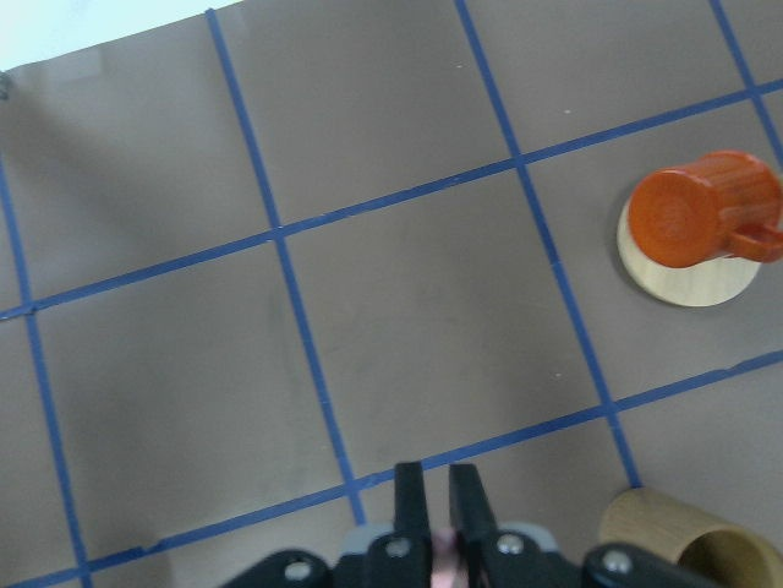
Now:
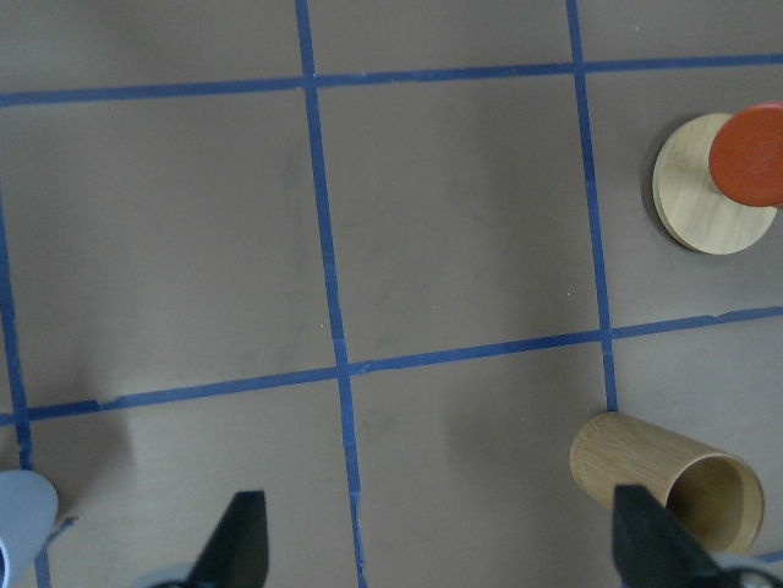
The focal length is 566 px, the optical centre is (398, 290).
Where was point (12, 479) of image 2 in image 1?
out of view
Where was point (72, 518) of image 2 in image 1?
out of view
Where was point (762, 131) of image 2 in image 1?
[665, 197]
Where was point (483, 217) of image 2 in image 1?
[457, 317]
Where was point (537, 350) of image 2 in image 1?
[539, 436]
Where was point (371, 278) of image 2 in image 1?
[362, 395]
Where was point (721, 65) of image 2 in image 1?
[666, 121]
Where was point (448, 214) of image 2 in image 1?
[423, 322]
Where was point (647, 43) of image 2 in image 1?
[584, 122]
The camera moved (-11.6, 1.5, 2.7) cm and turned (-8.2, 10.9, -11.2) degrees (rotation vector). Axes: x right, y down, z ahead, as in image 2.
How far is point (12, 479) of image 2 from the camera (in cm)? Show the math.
Same point in image 1: out of view, so can't triangulate
Depth by eye ≈ 41.2 cm
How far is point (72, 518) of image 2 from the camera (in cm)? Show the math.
Same point in image 1: out of view, so can't triangulate
Depth by eye ≈ 43.4 cm
